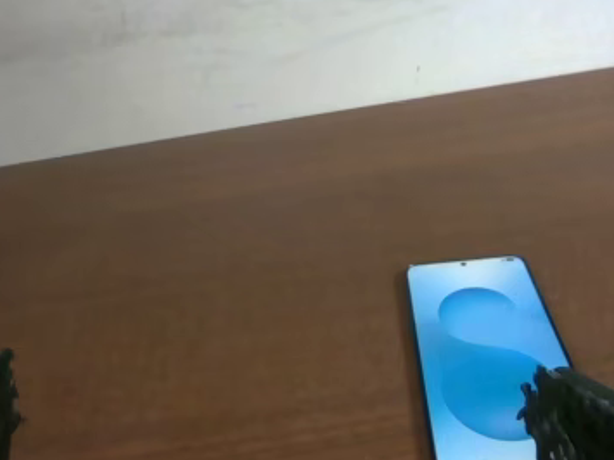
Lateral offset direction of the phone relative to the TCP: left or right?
Right.
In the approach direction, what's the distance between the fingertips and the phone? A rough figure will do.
174 mm.
